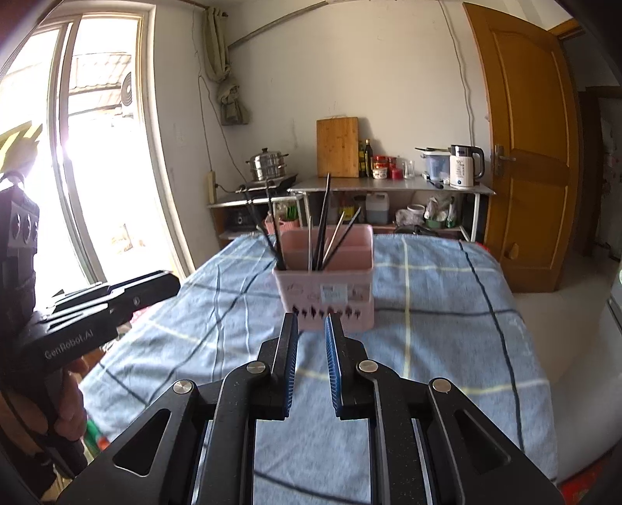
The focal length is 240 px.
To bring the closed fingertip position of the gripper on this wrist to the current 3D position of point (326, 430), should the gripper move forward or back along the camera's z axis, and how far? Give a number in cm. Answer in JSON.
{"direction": "forward", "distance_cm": 9.4}

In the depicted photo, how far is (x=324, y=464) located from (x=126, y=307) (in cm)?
23.6

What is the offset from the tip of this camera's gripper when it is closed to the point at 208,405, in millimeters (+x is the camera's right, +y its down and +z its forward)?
(-34, 11, -67)

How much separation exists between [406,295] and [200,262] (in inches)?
60.64

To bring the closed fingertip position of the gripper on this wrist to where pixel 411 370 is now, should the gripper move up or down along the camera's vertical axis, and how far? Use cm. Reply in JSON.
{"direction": "down", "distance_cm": 10.8}

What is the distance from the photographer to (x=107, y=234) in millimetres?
2898

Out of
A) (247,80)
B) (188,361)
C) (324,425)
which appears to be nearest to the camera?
(324,425)

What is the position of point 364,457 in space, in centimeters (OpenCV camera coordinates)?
(5.7, 20.7, 18.3)

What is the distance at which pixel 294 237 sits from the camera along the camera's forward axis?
40.6 centimetres

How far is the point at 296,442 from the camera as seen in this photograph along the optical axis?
21.3 cm

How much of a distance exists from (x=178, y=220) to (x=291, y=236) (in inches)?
51.75

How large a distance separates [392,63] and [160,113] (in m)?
1.57

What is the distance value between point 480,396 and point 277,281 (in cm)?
33.1

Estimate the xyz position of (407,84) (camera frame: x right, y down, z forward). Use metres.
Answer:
(0.670, -1.203, 1.193)

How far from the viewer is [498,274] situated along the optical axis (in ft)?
1.36

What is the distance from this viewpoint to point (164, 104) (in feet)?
3.53

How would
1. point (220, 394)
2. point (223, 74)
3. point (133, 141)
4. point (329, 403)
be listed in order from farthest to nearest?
point (223, 74), point (133, 141), point (329, 403), point (220, 394)

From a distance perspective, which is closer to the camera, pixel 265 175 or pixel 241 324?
pixel 241 324

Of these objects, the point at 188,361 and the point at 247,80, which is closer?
the point at 188,361

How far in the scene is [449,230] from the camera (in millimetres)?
1401

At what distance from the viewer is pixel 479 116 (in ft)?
3.62

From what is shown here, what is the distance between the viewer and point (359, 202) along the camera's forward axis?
1.61 m

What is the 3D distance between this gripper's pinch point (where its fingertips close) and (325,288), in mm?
213

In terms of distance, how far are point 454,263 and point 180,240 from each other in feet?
5.21

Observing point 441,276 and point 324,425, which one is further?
point 441,276

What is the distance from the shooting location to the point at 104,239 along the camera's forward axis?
279.8 centimetres

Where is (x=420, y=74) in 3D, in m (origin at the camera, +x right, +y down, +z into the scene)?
(0.757, -1.271, 1.117)
